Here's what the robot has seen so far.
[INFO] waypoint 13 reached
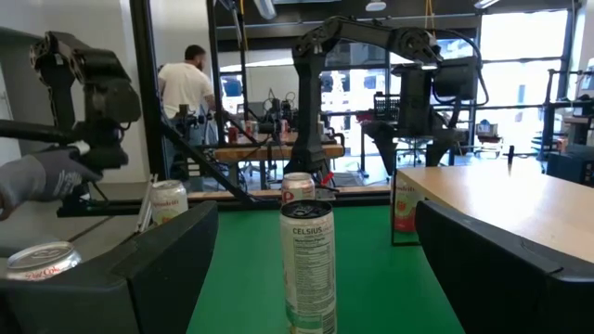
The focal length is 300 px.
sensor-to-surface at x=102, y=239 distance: 699 millimetres
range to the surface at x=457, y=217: 90 millimetres
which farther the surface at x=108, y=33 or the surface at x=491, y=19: the surface at x=491, y=19
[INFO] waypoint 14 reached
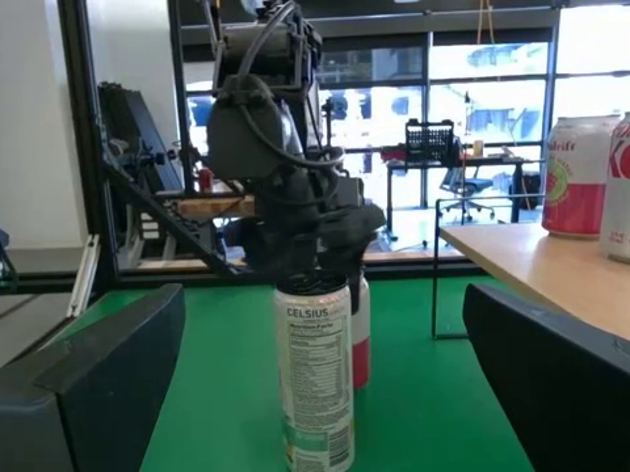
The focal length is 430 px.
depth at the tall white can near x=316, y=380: 280 millimetres
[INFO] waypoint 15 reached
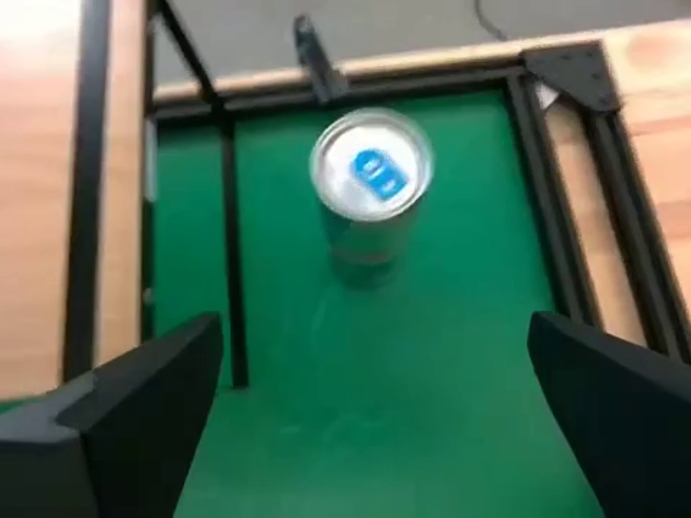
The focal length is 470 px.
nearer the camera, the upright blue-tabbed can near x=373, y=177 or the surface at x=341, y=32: the upright blue-tabbed can near x=373, y=177
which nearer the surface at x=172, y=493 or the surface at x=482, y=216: the surface at x=172, y=493
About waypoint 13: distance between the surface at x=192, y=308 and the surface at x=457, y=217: 82 millimetres
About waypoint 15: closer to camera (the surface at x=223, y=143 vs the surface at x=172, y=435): the surface at x=172, y=435
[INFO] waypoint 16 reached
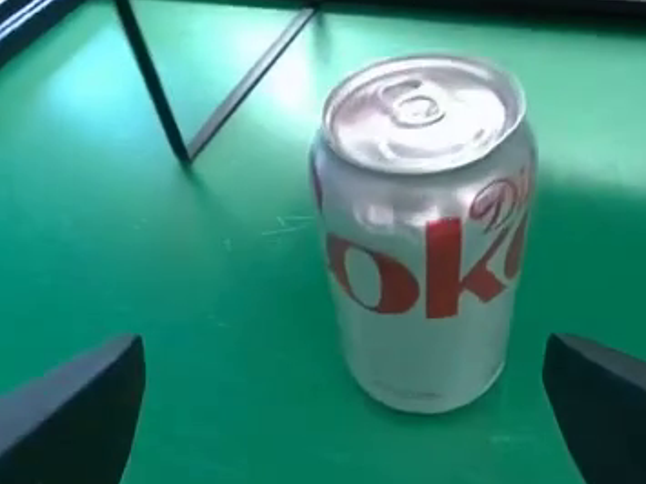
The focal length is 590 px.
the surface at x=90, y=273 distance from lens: 306 millimetres
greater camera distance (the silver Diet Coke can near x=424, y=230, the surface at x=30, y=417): the silver Diet Coke can near x=424, y=230
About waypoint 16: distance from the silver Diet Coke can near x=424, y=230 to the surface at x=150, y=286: 179 millimetres
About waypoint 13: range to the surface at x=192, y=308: 87 millimetres
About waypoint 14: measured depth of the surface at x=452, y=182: 4004 millimetres
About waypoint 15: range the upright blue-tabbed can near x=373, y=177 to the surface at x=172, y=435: 149 millimetres
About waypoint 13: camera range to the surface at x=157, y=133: 857 millimetres
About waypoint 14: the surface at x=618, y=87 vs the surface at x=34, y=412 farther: the surface at x=618, y=87
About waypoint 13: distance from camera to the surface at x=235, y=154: 2040 millimetres
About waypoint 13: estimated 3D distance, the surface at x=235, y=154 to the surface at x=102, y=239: 1366 millimetres
